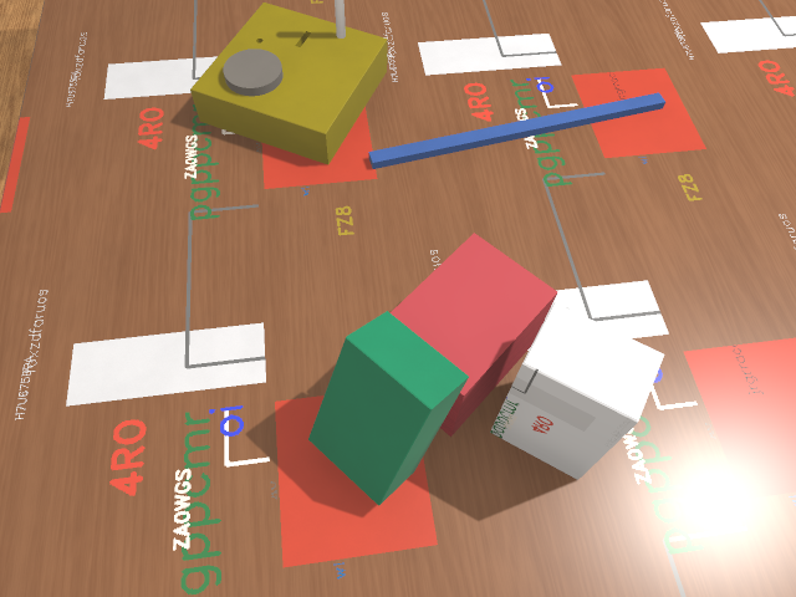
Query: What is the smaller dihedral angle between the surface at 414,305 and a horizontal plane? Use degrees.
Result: 0 deg
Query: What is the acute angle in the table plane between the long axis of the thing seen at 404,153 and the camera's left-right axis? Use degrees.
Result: 17 deg
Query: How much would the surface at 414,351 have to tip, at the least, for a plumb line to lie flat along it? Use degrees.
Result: 65 deg
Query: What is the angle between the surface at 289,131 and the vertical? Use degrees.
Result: 0 deg
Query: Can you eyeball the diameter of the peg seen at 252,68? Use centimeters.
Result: 4.4 cm
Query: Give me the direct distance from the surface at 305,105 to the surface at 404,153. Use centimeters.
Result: 8.3 cm
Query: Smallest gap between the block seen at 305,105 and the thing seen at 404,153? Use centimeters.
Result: 2.6 cm
